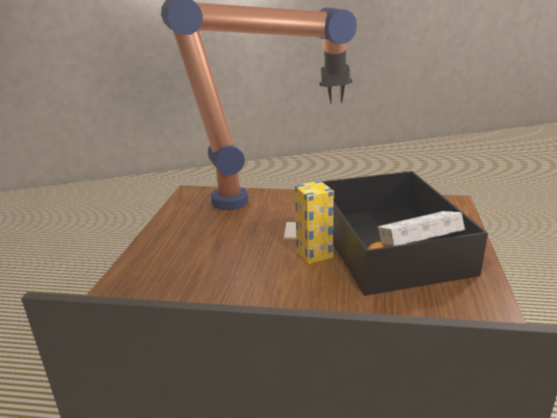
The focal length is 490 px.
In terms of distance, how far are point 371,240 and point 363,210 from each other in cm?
16.8

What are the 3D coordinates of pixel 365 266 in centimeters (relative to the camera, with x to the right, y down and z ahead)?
(19.3, 12.9, 108.4)

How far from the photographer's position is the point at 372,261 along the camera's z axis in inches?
42.45

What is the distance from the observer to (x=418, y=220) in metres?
1.128

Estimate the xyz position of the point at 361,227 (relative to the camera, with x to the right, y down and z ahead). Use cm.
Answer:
(24.0, 5.4, 140.0)

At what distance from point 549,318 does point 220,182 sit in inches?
60.30

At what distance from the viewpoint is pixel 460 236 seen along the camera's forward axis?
110.2cm

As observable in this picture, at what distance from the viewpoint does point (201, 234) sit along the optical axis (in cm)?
140.9

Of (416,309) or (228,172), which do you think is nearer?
(416,309)

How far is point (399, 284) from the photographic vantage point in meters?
1.122

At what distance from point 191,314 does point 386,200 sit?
78.1cm

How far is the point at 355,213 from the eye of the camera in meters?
1.481

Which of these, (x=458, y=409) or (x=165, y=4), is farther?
(x=165, y=4)

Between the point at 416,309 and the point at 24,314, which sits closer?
the point at 416,309

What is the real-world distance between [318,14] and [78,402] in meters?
1.125

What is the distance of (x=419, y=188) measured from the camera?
1.416 metres

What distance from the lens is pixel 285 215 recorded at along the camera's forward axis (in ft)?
4.907

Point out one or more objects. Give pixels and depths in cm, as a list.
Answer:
- box [314, 221]: 120.0 cm
